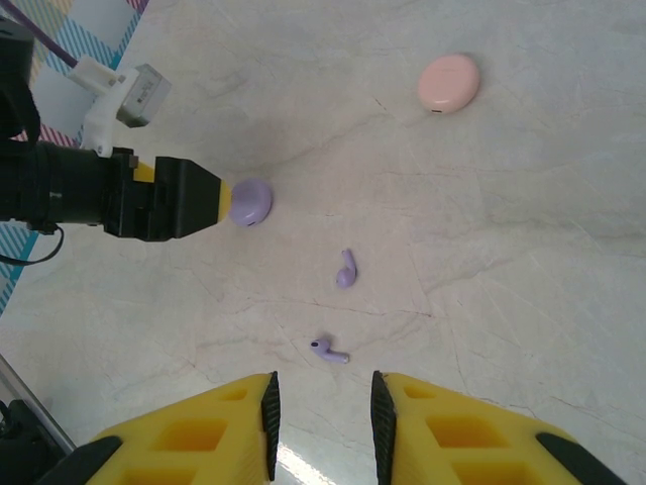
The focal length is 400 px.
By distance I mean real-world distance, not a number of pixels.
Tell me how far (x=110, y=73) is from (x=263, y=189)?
0.157 metres

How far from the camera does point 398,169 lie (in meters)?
0.338

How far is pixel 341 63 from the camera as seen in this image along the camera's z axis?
1.331ft

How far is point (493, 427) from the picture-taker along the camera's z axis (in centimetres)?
6.4

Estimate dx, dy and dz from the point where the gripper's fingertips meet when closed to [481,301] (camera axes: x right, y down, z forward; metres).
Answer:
(0.112, 0.005, 0.182)

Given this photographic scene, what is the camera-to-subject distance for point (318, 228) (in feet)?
1.184

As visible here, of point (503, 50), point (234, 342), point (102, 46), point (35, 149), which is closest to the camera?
point (35, 149)

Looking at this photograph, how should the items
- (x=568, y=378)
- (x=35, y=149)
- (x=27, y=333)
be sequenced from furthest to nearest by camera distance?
(x=27, y=333), (x=35, y=149), (x=568, y=378)

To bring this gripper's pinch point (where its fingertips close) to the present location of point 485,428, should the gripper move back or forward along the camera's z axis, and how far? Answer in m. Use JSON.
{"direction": "back", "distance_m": 0.027}

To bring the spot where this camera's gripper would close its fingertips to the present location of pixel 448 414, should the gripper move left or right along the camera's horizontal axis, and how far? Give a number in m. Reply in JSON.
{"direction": "right", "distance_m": 0.021}

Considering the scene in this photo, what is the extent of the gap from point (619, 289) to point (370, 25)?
0.324 metres

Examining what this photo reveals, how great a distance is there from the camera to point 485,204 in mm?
293

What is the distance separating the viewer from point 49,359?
51.5 cm

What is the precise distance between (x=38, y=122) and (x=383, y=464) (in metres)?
0.279

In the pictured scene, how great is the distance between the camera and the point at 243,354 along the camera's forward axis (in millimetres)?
363

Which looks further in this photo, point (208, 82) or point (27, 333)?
point (27, 333)

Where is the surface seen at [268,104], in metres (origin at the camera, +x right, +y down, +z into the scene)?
(-0.055, -0.155, 0.442)

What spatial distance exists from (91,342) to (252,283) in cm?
25.1

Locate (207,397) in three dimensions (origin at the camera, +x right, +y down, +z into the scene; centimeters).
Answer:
(-2.1, 3.0, 7.6)

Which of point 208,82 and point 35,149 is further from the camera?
point 208,82

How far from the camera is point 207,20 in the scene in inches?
21.96

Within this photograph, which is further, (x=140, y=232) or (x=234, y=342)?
(x=234, y=342)

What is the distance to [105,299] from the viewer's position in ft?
1.611

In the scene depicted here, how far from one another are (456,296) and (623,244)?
106 mm

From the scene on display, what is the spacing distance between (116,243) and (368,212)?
0.352 meters

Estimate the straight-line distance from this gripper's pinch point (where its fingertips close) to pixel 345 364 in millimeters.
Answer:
227

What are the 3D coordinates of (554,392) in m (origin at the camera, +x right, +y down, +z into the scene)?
(0.144, 0.091, 0.239)
